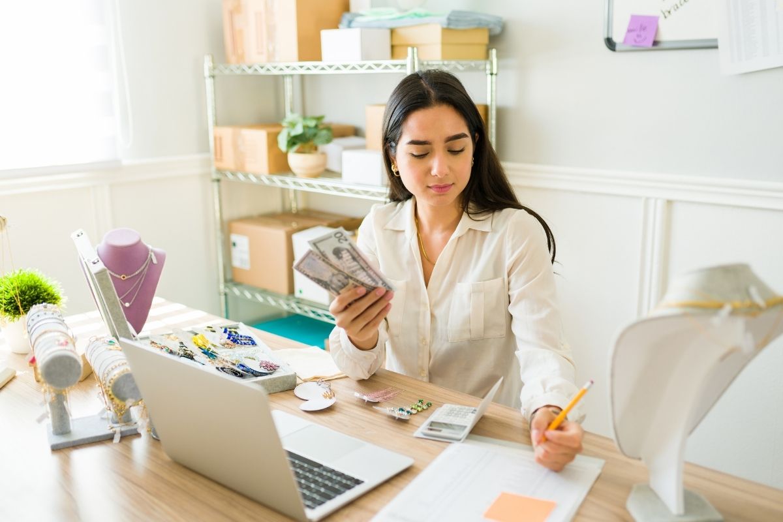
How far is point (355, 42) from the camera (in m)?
2.59
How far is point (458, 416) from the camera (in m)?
1.25
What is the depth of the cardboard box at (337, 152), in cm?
295.9
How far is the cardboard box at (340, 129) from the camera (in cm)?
311.5
